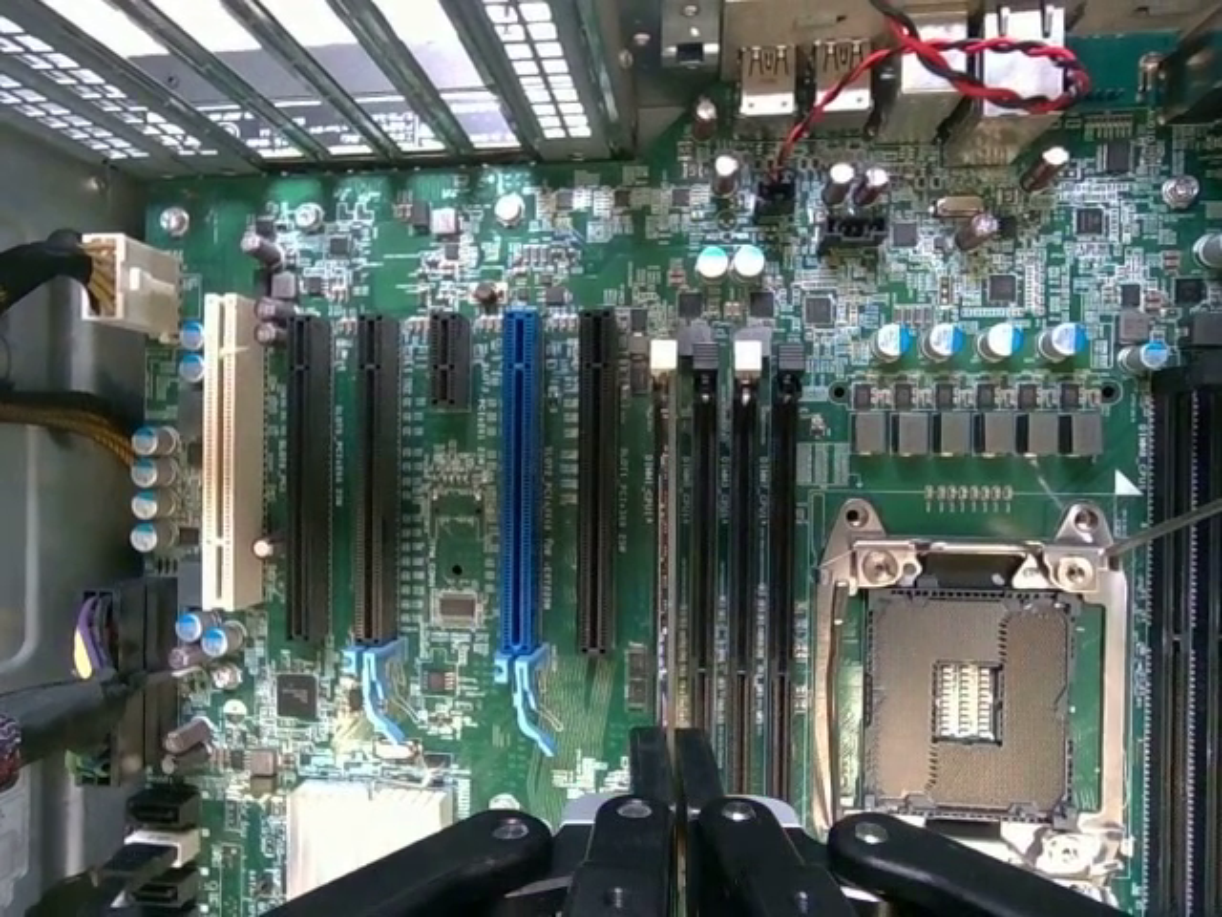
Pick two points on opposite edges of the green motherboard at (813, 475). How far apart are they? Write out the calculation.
Actual span ≈ 23.7 cm
Edges: (263, 478), (1149, 474)
Apparent span = √((1149 - 263)² + (478 - 474)²) = 886 px
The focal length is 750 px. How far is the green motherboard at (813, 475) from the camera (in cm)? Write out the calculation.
Depth = focal length × actual span / apparent span = 750 × 23.7 / 886 = 20.1 cm
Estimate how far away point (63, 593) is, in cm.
20.1
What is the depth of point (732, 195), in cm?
20.0
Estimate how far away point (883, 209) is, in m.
0.20
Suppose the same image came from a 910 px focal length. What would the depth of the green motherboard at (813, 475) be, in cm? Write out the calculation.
Depth = focal length × actual span / apparent span = 910 × 23.7 / 886 = 24.3 cm
